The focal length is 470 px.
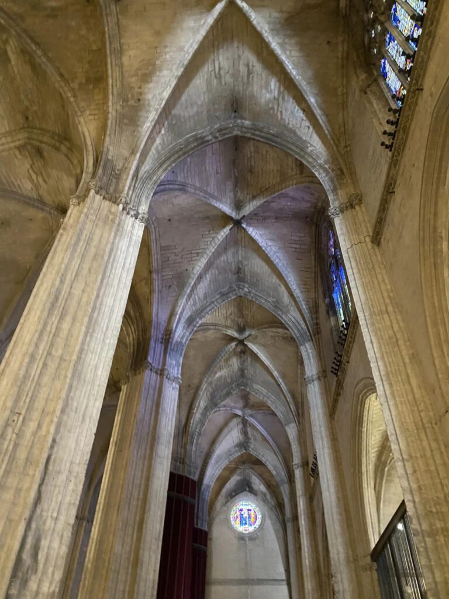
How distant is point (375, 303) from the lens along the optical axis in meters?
5.71

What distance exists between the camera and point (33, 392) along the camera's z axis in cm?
456

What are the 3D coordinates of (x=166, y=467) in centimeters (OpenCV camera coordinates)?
(-115, 331, 924)

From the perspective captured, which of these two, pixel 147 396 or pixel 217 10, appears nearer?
pixel 217 10

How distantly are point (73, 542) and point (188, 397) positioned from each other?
5.51 metres

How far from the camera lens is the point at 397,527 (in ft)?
19.9

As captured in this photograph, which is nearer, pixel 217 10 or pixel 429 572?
pixel 429 572

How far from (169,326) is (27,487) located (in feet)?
25.1

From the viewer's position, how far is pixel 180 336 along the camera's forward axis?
11828 mm

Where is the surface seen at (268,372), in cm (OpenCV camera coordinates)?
(144, 240, 1551)

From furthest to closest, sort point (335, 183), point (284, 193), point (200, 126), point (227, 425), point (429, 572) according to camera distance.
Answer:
point (227, 425)
point (284, 193)
point (200, 126)
point (335, 183)
point (429, 572)

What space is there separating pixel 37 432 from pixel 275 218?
8588mm

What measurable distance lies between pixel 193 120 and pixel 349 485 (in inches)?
290

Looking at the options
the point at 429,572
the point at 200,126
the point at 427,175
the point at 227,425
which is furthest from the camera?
the point at 227,425

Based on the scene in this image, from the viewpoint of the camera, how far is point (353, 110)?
7.79 m

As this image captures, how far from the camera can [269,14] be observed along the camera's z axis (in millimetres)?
8406

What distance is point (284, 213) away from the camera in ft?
38.1

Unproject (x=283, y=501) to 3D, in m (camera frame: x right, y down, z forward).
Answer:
(2.51, 8.65, 20.09)

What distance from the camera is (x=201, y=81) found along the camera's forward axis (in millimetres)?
8812

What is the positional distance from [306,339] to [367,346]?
5977 mm

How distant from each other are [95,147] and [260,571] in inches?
704

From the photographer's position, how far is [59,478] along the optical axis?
4.32 m

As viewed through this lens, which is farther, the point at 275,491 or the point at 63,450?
the point at 275,491
